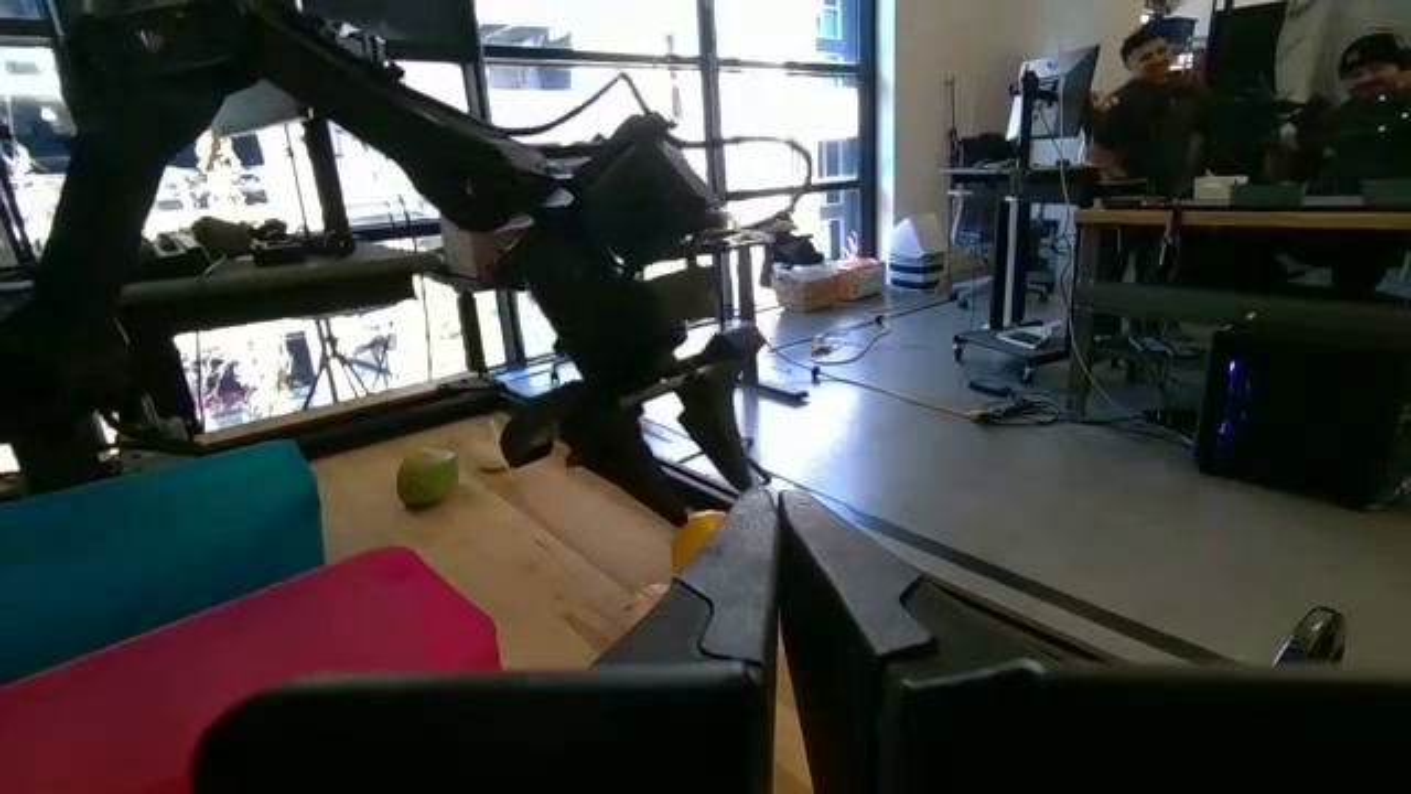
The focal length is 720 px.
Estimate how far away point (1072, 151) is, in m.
2.913
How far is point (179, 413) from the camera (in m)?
0.888
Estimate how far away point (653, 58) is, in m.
3.566
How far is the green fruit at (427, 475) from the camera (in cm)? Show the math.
Real span ≈ 4.4 cm
Opposite edges: (427, 451), (427, 506)
Apparent span = 506 - 451 = 55 px
Distance = focal length × real span / apparent span = 720 × 4.4 / 55 = 57.6 cm
